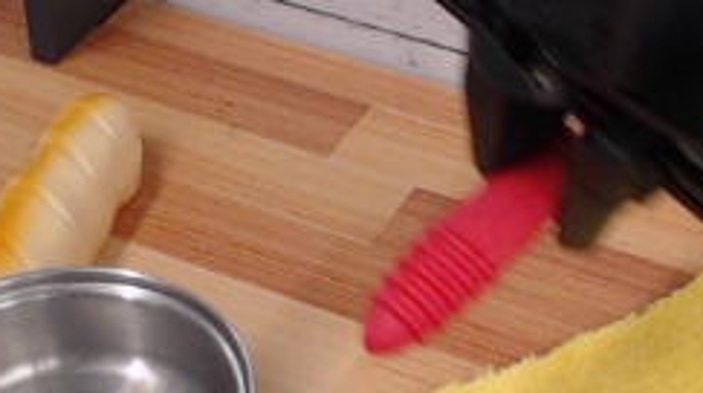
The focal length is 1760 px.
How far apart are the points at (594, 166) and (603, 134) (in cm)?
0.9
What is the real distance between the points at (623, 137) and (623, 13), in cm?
3.9
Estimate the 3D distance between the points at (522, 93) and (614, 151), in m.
0.036
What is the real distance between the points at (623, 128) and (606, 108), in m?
0.009
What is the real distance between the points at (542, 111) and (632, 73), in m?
0.056
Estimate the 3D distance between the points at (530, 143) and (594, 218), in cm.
3.9
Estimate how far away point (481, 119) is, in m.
0.411
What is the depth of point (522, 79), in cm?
39.1
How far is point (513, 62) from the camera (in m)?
0.389
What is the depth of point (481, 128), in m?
0.414
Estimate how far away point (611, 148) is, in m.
0.377
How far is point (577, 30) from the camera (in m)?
0.361
